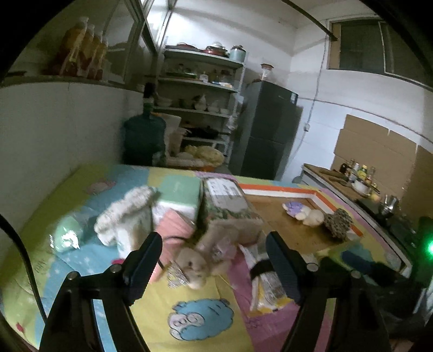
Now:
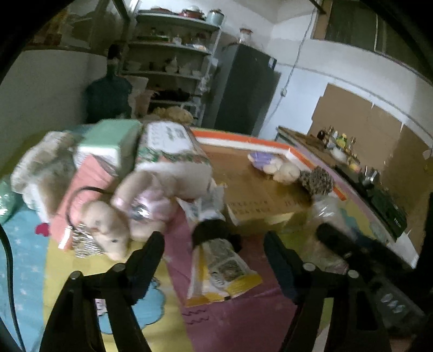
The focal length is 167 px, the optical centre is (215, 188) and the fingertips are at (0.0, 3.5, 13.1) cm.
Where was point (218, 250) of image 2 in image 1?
[271, 278]
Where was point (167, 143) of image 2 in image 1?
[228, 201]
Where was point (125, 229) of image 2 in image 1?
[207, 267]
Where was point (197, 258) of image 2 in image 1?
[256, 285]
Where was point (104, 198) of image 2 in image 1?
[188, 245]
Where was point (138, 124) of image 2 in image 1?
[200, 181]
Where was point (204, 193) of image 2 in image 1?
[255, 240]
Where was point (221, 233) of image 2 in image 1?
[274, 267]
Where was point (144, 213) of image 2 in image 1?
[219, 255]
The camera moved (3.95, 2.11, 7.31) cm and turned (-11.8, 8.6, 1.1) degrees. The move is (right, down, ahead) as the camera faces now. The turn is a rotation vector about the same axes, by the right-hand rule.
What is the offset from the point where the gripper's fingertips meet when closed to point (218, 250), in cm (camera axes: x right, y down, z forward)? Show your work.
Same point in image 1: (271, 278)
Lens distortion: too large to triangulate
Depth ≈ 11.9 cm
Right of the camera ≈ 0.3 cm
Down from the camera ≈ 4.6 cm
Offset = (right, down, depth) − fingertips = (0.3, 4.6, 11.9) − (0.0, 3.5, 13.1) = (0.3, 1.1, -1.2) cm
If I closed now, would that point be between the fingertips? yes
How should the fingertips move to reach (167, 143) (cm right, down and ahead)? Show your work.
Same point in image 1: (228, 201)
Lens distortion: too large to triangulate
Depth ≈ 18.8 cm
Right of the camera ≈ -5.7 cm
Down from the camera ≈ -5.5 cm
Offset = (right, down, depth) − fingertips = (-5.7, -5.5, 18.8) − (0.0, 3.5, 13.1) = (-5.7, -9.0, 5.7) cm
If I closed now, would that point be between the fingertips? no
